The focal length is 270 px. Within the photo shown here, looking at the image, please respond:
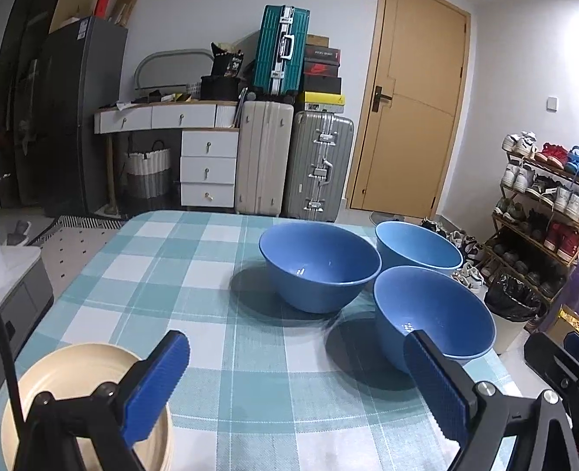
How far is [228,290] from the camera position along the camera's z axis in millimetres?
380

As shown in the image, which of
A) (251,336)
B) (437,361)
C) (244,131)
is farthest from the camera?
(244,131)

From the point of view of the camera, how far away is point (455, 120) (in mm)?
1864

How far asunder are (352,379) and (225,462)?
0.537ft

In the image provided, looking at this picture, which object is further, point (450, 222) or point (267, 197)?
point (450, 222)

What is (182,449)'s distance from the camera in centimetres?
16.3

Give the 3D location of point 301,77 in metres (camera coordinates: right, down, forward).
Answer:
(0.063, -0.954, 1.405)

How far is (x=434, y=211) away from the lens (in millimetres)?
2246

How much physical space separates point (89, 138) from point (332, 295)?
6.075ft

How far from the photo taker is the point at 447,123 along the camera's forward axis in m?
1.886

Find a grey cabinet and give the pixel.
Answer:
[8, 302]

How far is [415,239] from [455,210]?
200.0cm

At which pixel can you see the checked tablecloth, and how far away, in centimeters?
(220,358), 26.8 centimeters

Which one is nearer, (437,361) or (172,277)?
(437,361)

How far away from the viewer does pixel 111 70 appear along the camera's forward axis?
1329mm

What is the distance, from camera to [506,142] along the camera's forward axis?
116.6cm

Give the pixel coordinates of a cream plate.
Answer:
(81, 384)

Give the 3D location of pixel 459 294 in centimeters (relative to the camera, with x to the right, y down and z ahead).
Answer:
(23.6, 7.8, 31.0)

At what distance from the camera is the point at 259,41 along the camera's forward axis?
1.218 metres

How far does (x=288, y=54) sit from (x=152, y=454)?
64.73 inches
